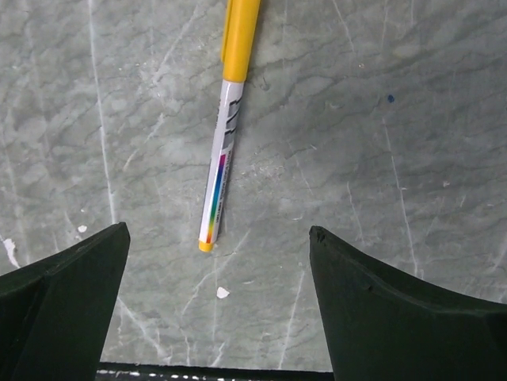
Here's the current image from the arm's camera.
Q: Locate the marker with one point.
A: (225,151)
